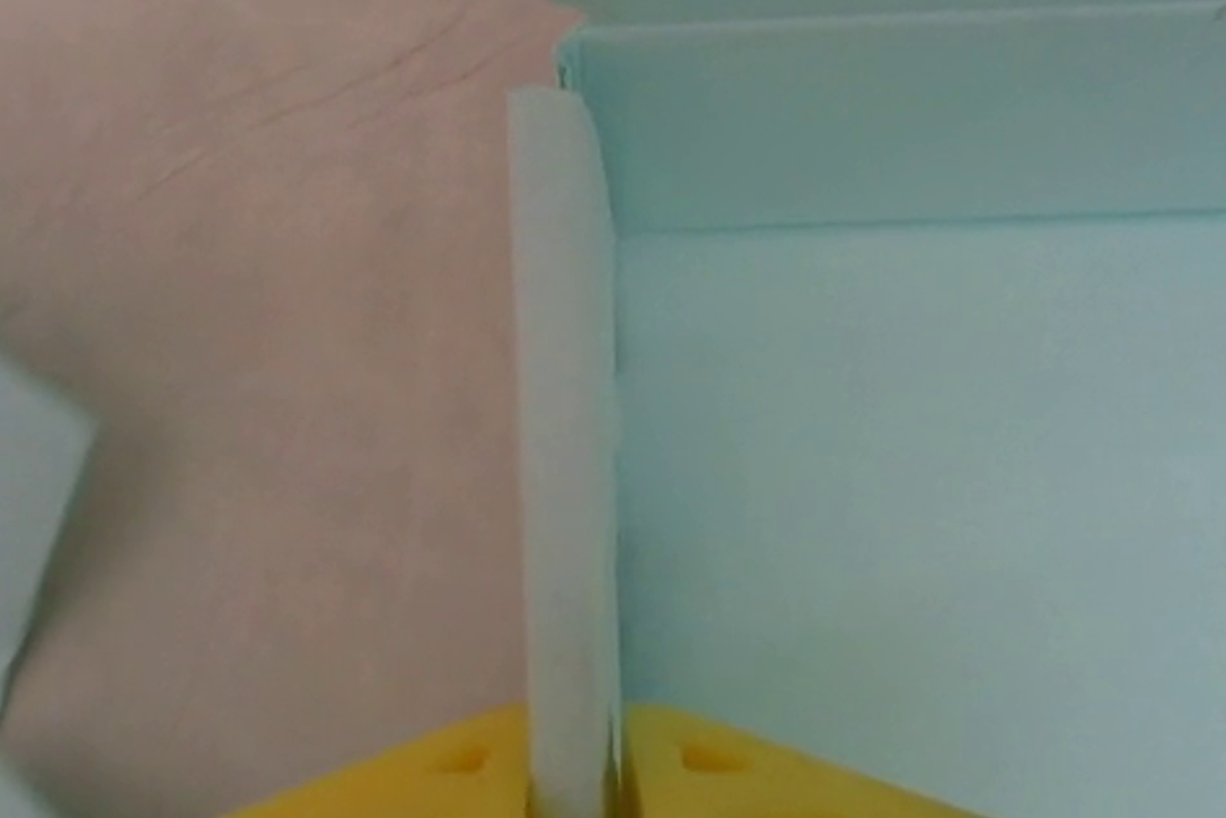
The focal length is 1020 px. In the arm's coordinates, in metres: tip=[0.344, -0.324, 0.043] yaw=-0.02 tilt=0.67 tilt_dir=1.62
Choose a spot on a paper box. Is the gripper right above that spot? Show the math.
Paper box: pixel (971, 146)
Going straight down, the gripper lands at: (583, 760)
Error right in the image ~ 0.040 m
Error up in the image ~ 0.061 m
Image right, in the arm's axes = (cos(yaw), sin(yaw)) = (cos(-0.02), sin(-0.02)) = (1.000, -0.020)
Image up, in the arm's axes = (-sin(yaw), cos(yaw)) = (0.020, 1.000)
Move = error right * image right + error up * image up = 0.040 * (1.000, -0.020) + 0.061 * (0.020, 1.000) = (0.041, 0.060) m
New position = tip + move = (0.344, -0.324) + (0.041, 0.060) = (0.385, -0.264) m
Distance to move = sqrt(0.041**2 + 0.060**2) = 0.073 m
Lined up (within 0.02 m)? 0.073 >= 0.02, so no
